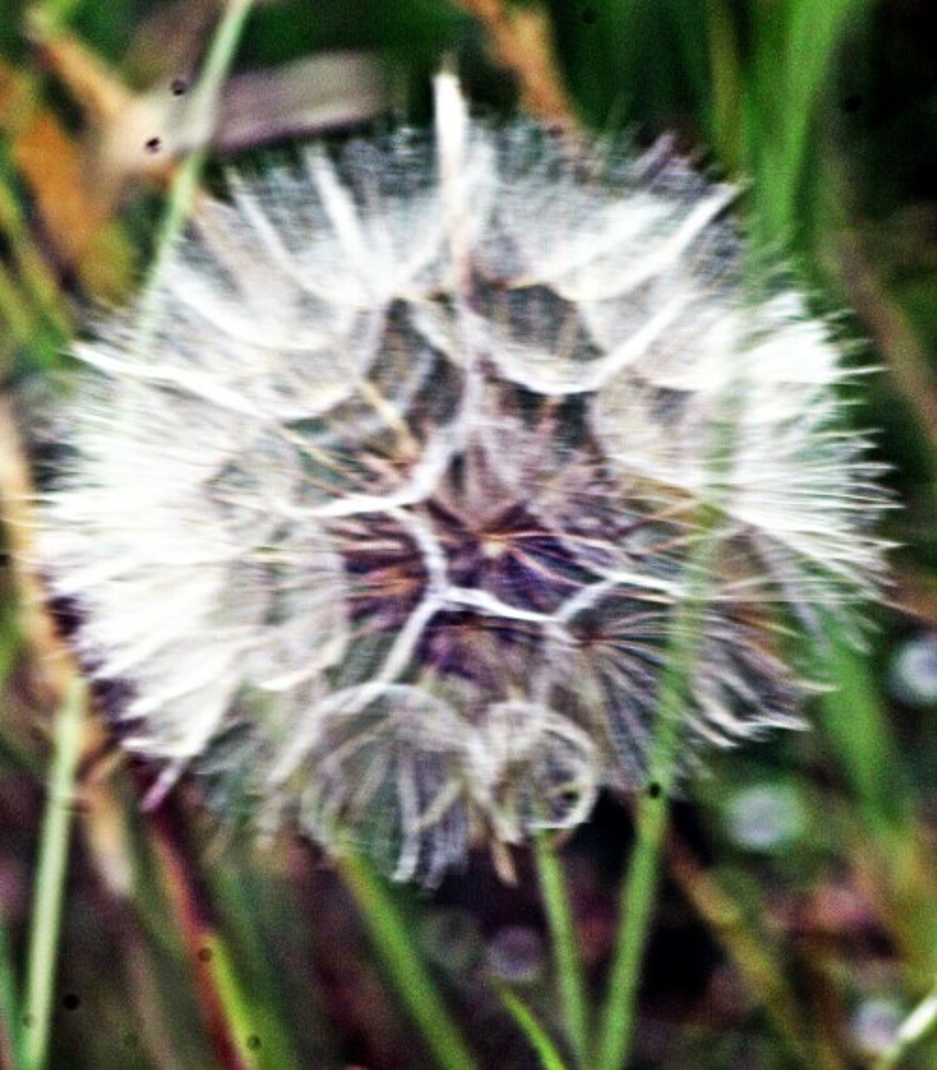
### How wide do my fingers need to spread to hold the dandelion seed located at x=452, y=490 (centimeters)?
It measures about 5.3 cm.

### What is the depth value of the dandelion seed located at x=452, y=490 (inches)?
It's about 5.8 in away.

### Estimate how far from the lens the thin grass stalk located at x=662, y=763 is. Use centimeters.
I'd estimate 15.1 cm.

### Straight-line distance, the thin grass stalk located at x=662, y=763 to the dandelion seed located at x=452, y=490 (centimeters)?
roughly 2.4 cm

